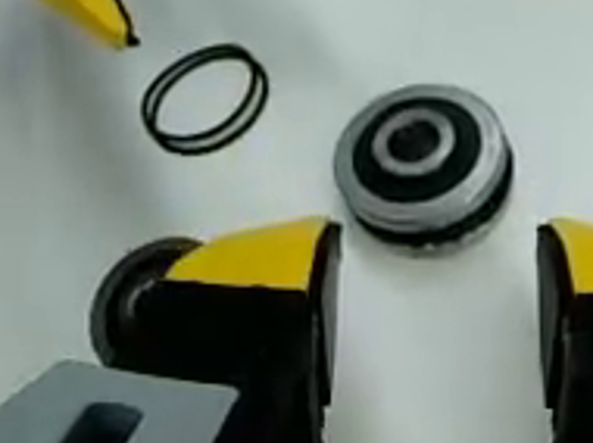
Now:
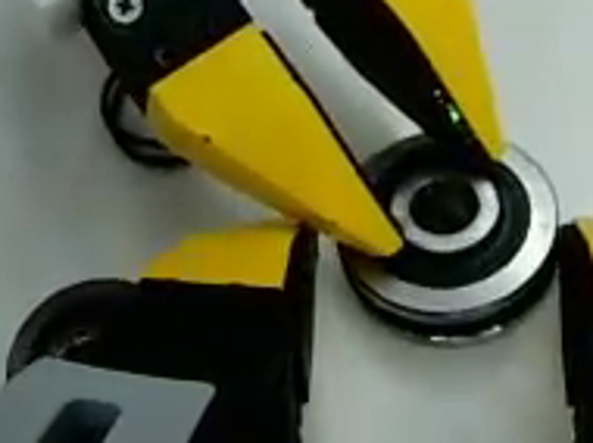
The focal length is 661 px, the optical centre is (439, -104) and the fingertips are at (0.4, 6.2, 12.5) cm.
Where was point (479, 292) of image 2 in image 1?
[442, 204]
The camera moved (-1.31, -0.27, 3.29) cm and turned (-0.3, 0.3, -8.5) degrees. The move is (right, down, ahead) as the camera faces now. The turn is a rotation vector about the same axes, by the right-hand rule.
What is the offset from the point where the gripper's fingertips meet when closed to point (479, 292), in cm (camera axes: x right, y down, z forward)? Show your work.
Same point in image 1: (442, 204)
Lens distortion: too large to triangulate
Depth by eye ≈ 9.8 cm
Right of the camera ≈ 0.7 cm
Down from the camera ≈ 6.8 cm
From the fingertips = (right, down, depth) − fingertips = (0.7, 6.8, 9.8) − (0.4, 6.2, 12.5) = (0.3, 0.6, -2.7) cm
Between the fingers? maybe
